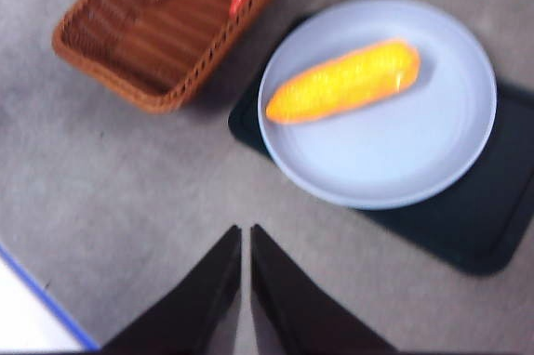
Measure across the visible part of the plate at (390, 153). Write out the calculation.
Actual size ~ 19.8 cm
Opposite edges: (258, 103), (496, 103)
Apparent size = 496 - 258 = 238 px
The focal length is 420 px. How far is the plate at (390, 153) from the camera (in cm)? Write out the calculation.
Distance = focal length * actual size / apparent size = 420 * 19.8 / 238 = 34.9 cm
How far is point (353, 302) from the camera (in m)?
0.333
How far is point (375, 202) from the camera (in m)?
0.344
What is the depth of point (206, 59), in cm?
38.9
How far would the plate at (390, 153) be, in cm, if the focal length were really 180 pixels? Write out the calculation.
Distance = focal length * actual size / apparent size = 180 * 19.8 / 238 = 15.0 cm
